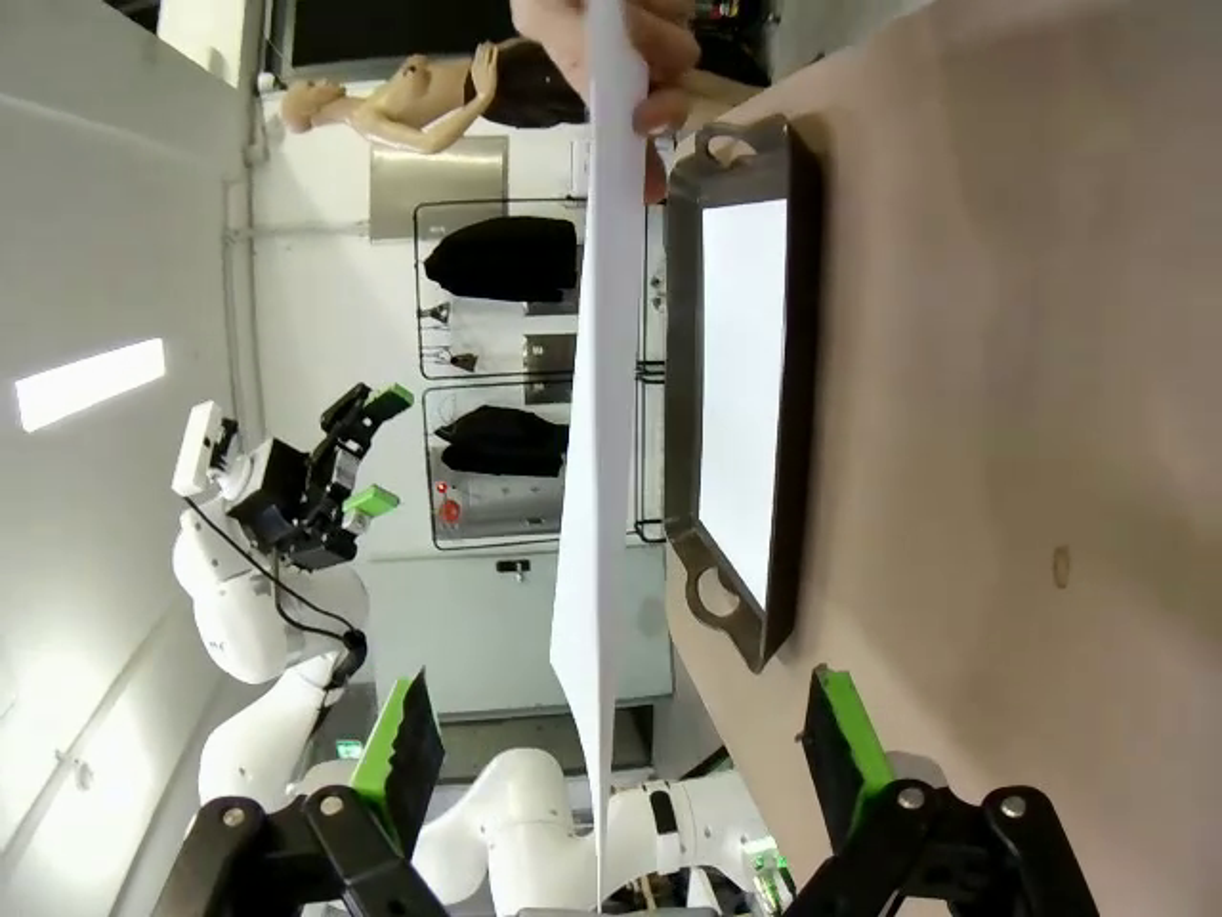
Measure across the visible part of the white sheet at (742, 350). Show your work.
Actual size ~ 30.8 cm
Edge pixels: (738, 573), (745, 204)
Size in the image = sqrt((745 - 738)**2 + (573 - 204)**2) = 369 px
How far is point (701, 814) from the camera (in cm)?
75.0
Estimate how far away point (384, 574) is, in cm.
440.6
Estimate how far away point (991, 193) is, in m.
0.242
